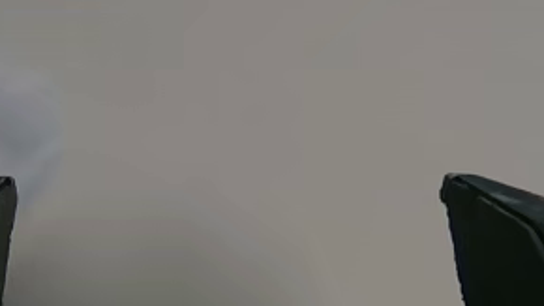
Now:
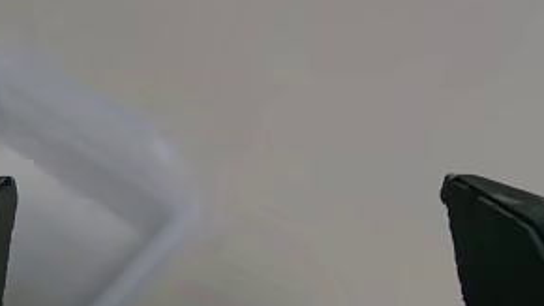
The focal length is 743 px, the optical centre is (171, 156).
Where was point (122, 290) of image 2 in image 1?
out of view
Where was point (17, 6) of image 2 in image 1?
out of view
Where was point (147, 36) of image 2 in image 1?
out of view
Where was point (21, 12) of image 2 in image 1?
out of view
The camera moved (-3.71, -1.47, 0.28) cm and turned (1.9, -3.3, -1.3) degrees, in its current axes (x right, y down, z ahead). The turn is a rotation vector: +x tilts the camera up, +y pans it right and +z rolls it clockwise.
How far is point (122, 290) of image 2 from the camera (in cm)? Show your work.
In image 1: out of view, so can't triangulate
Estimated depth ≈ 25.4 cm
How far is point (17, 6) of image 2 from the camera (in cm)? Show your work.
In image 1: out of view, so can't triangulate
Estimated depth ≈ 37.1 cm
